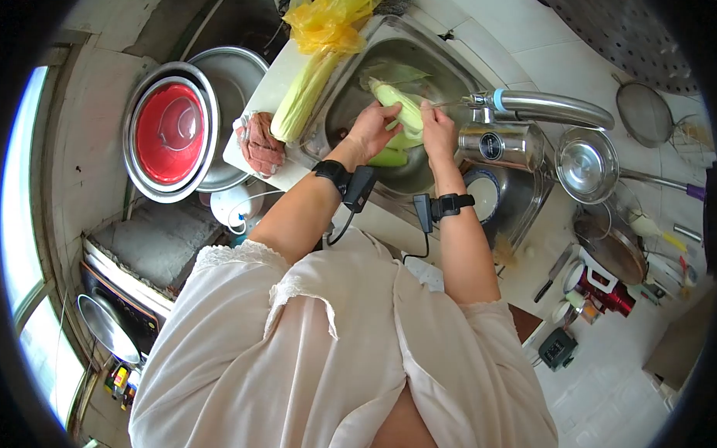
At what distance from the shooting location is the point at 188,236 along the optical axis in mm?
858

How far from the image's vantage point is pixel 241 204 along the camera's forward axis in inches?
35.83

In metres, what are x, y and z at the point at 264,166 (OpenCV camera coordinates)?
(-0.166, -0.101, 0.387)

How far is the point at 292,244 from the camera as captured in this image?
300 mm

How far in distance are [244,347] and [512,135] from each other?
34.2cm

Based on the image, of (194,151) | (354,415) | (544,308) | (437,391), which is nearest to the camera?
(354,415)

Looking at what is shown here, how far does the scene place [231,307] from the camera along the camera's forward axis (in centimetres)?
16.7

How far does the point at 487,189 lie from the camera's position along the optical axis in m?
0.667

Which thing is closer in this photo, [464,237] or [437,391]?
[437,391]

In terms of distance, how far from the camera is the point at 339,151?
1.238 ft

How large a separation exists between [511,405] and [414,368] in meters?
0.116

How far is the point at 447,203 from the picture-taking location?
1.225ft

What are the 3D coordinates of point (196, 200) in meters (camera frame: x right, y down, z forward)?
(-0.908, -0.132, 1.099)

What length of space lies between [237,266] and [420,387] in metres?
0.211

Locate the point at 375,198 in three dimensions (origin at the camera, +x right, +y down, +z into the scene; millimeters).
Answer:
(38, -55, 514)

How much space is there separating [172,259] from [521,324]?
62.68 inches

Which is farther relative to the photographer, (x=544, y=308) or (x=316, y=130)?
(x=544, y=308)

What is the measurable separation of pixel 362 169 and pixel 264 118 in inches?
8.04

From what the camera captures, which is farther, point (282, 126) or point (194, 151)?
point (194, 151)

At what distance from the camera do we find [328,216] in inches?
13.91

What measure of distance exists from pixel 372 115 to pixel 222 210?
0.826 metres

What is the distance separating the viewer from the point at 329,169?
350mm

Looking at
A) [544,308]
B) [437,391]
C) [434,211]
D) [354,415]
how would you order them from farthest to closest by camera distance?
[544,308], [434,211], [437,391], [354,415]
